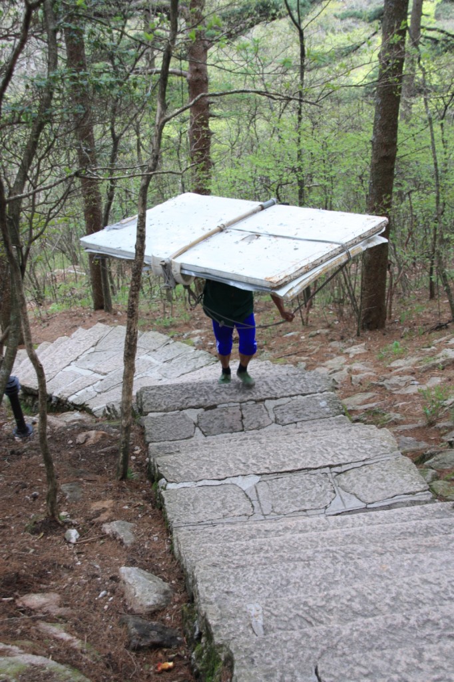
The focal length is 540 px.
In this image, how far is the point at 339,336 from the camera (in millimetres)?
7895

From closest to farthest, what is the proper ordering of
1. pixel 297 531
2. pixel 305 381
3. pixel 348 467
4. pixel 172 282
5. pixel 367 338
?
pixel 297 531, pixel 348 467, pixel 172 282, pixel 305 381, pixel 367 338

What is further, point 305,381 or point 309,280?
point 305,381

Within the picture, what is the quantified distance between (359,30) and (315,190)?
7.97 meters

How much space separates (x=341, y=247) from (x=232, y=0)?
8.35 metres

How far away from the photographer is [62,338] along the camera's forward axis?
9.30 metres

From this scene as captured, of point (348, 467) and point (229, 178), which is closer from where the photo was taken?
point (348, 467)

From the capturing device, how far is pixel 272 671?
173 centimetres

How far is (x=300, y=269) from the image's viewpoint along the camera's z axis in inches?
148

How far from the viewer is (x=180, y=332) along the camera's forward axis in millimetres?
9211

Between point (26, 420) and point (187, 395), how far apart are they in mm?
1814

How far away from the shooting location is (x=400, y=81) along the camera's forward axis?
7.05 m

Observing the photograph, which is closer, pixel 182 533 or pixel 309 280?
pixel 182 533

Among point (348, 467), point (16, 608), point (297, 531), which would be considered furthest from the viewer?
point (348, 467)

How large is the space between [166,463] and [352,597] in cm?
204

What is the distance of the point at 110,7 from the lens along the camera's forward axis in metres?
7.07

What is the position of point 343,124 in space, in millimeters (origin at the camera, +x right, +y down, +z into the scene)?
(2162, -3998, 10047)

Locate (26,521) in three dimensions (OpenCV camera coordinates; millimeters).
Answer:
(-1238, 1118, 3359)

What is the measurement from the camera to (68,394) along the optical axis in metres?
7.41

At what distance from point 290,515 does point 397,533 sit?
0.81 metres

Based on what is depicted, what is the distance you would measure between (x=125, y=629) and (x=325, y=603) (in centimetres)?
95

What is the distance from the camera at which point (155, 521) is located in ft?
11.5

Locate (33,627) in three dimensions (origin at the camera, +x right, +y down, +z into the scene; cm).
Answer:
(-81, 120, 227)
